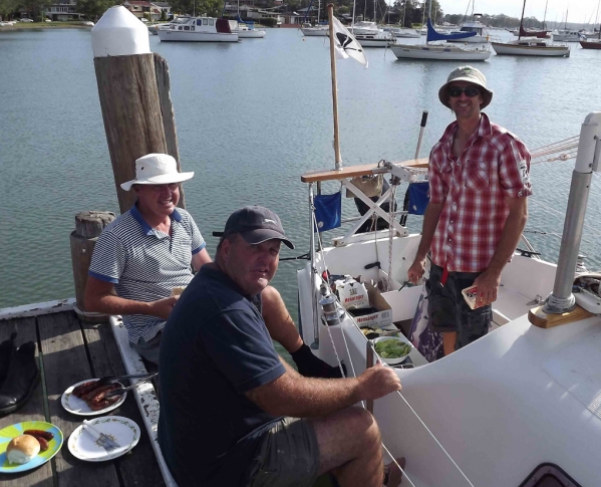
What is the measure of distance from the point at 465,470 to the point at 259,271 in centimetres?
141

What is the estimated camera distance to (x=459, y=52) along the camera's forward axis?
4040 cm

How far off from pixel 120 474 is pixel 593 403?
2128mm

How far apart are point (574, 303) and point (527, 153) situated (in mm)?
1058

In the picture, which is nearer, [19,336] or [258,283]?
[258,283]

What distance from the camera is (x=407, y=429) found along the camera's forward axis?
3078 mm

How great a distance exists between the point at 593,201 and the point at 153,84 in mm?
10250

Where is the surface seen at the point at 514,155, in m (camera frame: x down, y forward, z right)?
(-0.49, 3.15, 1.19)

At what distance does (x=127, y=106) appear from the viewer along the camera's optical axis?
407 cm

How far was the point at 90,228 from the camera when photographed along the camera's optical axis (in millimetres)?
4059

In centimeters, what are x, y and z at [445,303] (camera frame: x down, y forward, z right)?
(39, 366, 93)

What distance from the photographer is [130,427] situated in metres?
3.03

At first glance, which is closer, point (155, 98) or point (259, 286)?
point (259, 286)

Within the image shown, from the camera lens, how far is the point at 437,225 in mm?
3721

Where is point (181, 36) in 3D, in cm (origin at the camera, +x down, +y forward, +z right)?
(-2036, 5673, -1174)

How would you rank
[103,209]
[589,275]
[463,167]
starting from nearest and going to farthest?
[589,275]
[463,167]
[103,209]

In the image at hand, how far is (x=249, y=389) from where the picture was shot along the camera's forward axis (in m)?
2.09

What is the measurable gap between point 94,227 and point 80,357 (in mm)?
907

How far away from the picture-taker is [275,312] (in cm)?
290

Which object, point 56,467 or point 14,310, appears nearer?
point 56,467

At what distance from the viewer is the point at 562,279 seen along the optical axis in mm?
2414

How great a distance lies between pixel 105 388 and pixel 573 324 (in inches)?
97.2

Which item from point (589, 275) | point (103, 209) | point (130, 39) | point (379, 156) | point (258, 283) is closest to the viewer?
point (258, 283)
